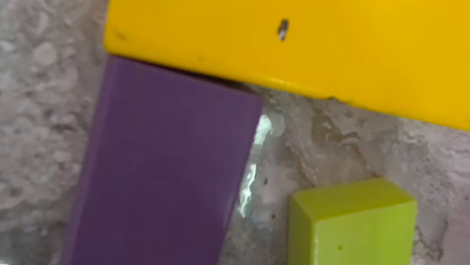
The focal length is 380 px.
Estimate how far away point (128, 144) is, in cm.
6.6
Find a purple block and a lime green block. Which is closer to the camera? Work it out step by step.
Purple block: pixel (176, 121), depth ≈ 6.8 cm
Lime green block: pixel (351, 224), depth ≈ 8.9 cm
Compare the depths: 6.8 < 8.9
Closer to the camera: purple block
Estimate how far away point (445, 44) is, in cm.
8.6
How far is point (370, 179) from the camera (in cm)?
10.6
